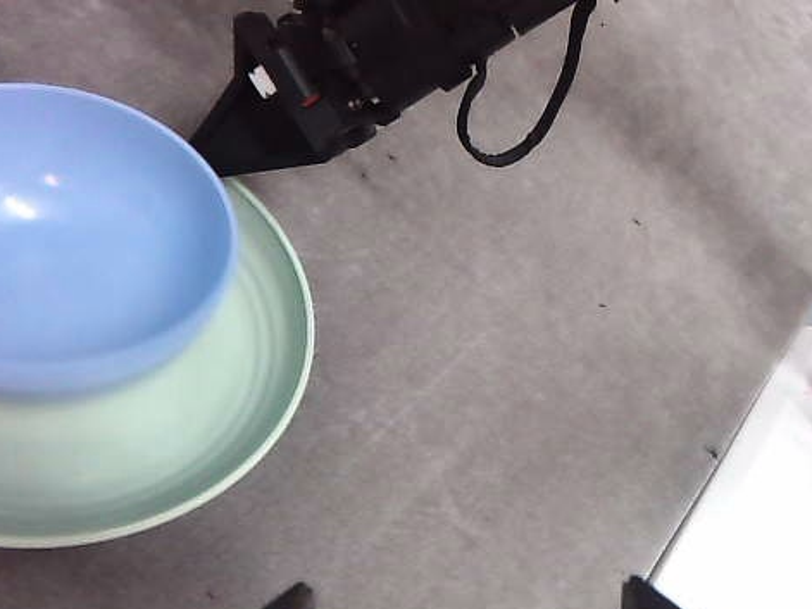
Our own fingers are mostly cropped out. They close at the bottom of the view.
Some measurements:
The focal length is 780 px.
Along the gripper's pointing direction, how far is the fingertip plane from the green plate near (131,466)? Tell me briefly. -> Something like 166 millimeters.
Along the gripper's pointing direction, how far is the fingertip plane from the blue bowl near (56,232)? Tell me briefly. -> Something like 205 millimeters.
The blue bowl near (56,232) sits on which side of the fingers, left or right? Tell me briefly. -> Left, judging by the image.
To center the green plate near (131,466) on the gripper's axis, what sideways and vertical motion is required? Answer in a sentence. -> Go 129 millimeters to the left and 51 millimeters down.
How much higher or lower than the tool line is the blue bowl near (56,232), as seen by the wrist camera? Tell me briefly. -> 31 millimeters up in the wrist view.
